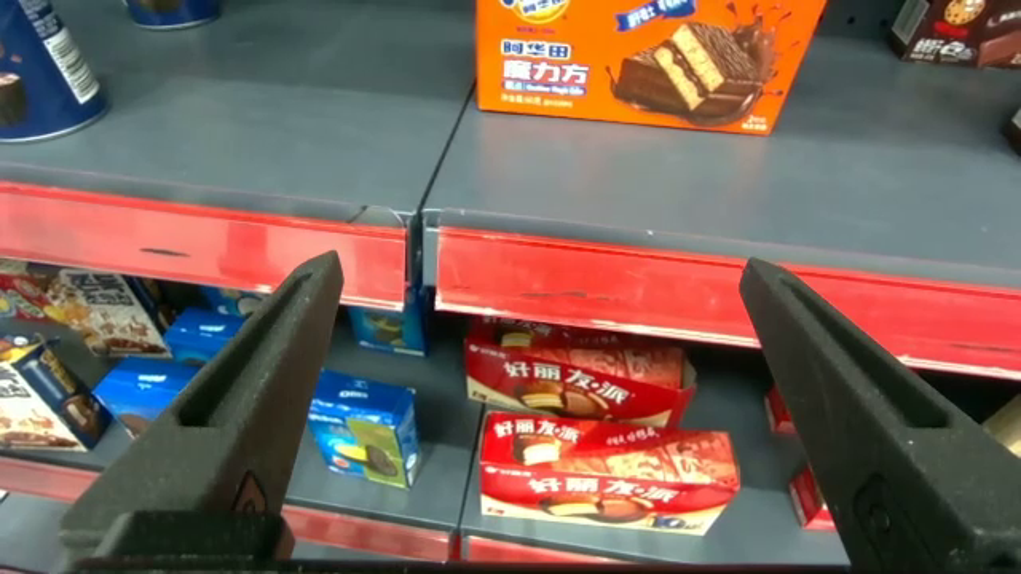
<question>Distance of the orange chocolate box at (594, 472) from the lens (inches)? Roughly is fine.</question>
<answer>I'd say 17 in.</answer>
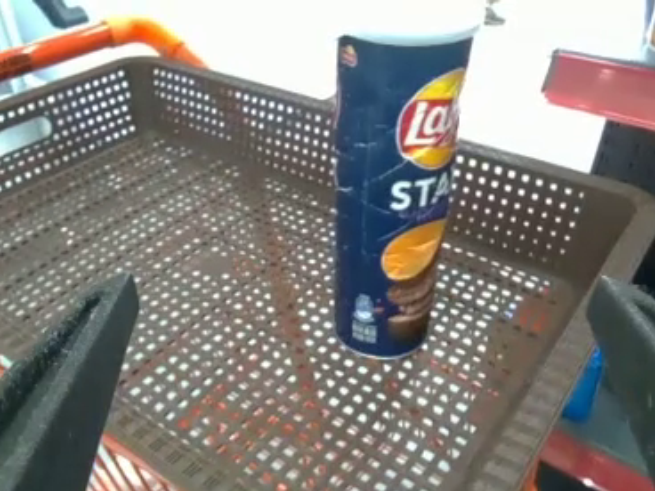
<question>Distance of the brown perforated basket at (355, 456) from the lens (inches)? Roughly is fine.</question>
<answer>I'd say 13 in.</answer>
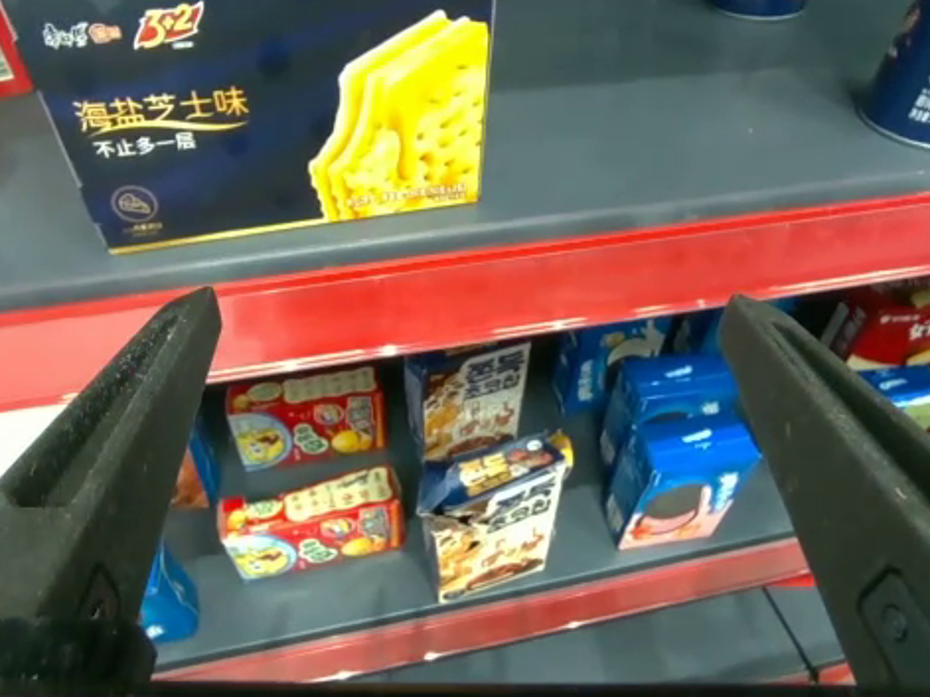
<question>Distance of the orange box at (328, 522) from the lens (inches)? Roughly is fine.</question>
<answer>I'd say 21 in.</answer>
